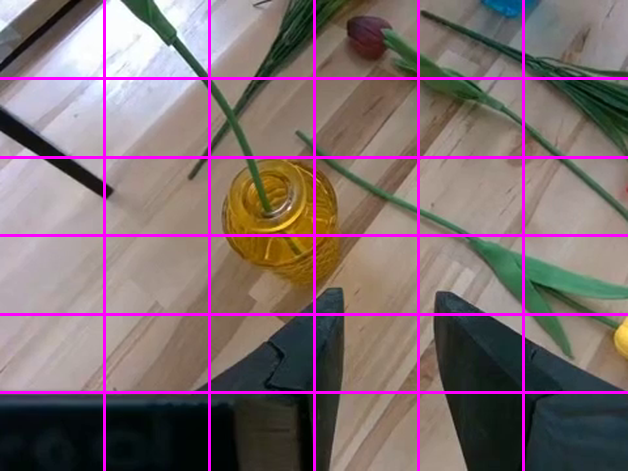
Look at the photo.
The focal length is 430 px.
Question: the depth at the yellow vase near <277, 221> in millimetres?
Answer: 245

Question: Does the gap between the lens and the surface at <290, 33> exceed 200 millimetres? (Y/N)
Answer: Y.

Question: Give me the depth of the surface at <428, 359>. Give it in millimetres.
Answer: 290

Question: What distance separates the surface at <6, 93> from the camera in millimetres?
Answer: 450

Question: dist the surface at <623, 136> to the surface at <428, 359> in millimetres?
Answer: 238

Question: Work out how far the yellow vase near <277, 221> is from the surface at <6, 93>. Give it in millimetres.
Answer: 374

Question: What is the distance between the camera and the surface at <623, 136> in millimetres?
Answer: 316

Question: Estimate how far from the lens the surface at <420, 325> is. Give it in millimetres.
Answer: 299

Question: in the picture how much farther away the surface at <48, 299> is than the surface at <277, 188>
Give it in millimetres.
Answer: 108

